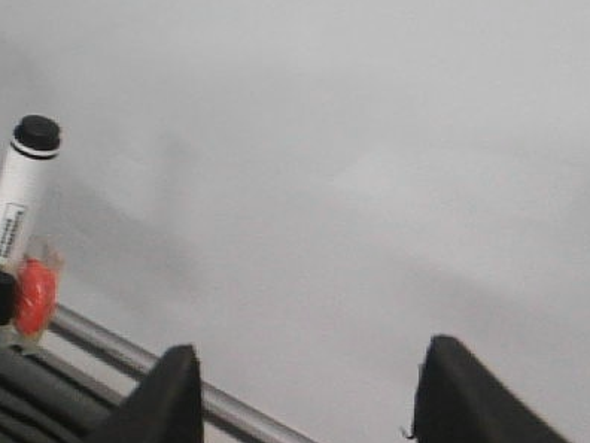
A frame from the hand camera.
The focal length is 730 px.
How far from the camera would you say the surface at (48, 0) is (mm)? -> 327 mm
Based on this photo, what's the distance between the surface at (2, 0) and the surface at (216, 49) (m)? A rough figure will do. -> 0.13 m
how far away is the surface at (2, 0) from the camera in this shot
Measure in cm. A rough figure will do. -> 35 cm
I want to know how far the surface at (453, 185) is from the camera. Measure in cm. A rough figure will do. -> 24 cm
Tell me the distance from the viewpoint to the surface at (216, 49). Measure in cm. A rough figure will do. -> 28 cm
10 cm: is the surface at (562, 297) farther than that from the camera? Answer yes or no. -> Yes
